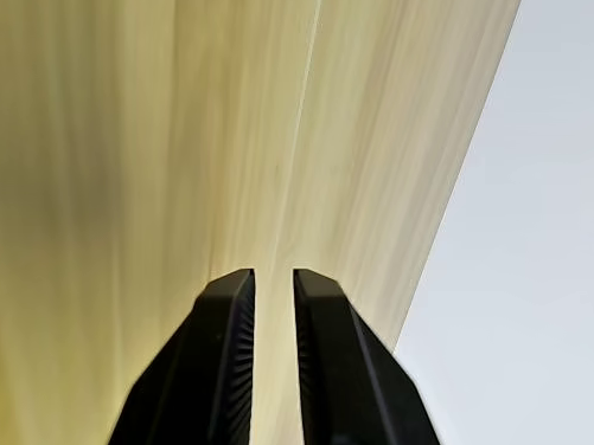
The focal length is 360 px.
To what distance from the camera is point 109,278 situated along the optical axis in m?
0.11

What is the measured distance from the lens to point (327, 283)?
0.270 feet

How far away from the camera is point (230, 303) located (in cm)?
7.3

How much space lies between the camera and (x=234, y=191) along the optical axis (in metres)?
0.16
